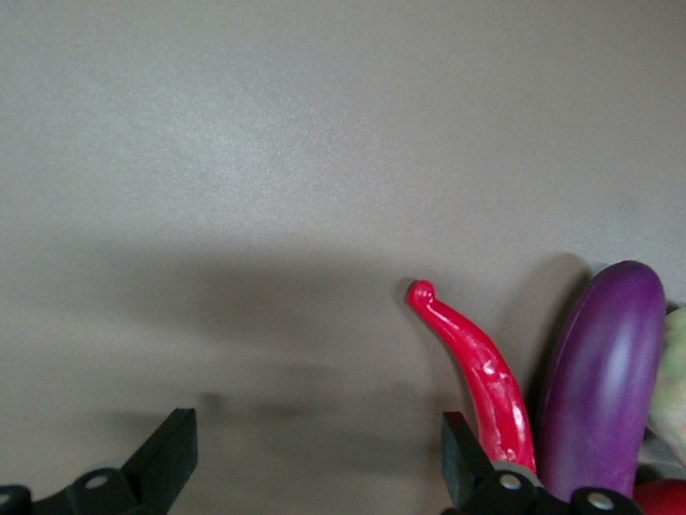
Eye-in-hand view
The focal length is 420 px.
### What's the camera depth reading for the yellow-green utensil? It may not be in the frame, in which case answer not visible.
not visible

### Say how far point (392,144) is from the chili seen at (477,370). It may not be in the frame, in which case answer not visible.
about 10.0 cm

